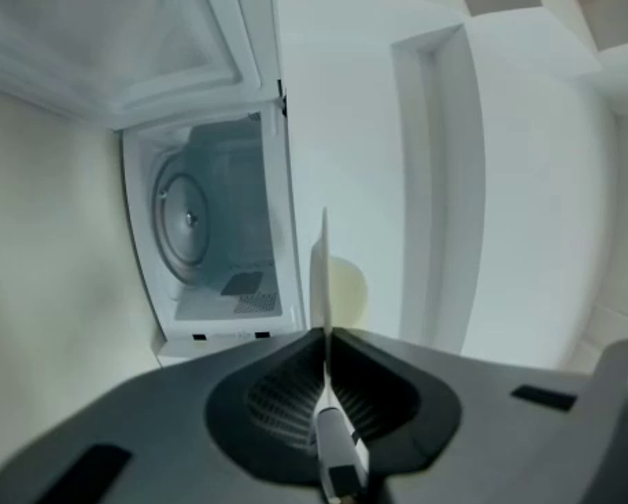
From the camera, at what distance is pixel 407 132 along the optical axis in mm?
486

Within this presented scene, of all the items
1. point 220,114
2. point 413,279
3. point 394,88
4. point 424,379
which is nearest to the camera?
point 424,379

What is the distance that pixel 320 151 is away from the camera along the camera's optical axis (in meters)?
0.486

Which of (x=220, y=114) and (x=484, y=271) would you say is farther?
(x=484, y=271)

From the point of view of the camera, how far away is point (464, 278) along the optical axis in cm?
51.5

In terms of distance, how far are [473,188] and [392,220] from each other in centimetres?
23.8

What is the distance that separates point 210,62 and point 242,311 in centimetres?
31.6

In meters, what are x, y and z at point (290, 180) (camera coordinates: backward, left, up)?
(-0.236, 0.029, 0.084)

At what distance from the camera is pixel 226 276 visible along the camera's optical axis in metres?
0.416

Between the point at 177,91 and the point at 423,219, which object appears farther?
the point at 423,219

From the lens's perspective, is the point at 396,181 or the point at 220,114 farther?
the point at 396,181

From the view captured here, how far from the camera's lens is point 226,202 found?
46.1 cm

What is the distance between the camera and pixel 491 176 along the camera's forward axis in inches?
14.99

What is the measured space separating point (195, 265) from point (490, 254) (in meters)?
0.702

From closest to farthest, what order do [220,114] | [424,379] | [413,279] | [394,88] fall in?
[424,379], [220,114], [394,88], [413,279]

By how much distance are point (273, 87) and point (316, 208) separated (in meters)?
0.366

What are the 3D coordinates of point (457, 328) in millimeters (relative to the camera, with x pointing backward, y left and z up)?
(-560, -447, -257)

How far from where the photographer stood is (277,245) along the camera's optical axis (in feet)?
0.850

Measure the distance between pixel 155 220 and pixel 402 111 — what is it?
630mm

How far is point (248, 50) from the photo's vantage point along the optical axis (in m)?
0.118

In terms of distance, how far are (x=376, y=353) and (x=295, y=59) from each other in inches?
24.91

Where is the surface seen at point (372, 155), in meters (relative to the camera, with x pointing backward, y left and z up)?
(-0.499, -0.154, 0.255)

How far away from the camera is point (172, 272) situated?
322 millimetres
